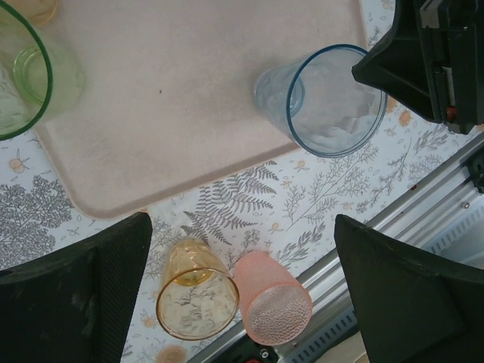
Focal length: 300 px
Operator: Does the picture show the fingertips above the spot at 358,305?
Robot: Yes.
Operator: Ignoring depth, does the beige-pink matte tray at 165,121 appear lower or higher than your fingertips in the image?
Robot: Higher.
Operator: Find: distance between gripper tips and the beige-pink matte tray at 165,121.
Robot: 21.5cm.
